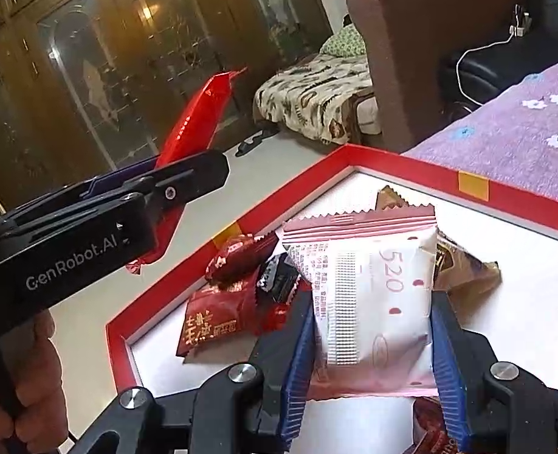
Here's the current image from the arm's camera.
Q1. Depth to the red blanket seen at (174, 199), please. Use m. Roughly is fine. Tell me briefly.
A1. I don't see any red blanket in this image.

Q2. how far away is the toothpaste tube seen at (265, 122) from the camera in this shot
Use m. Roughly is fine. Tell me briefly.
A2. I'd need a view that shows the toothpaste tube, and this one doesn't.

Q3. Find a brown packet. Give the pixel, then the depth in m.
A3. (466, 266), 0.16 meters

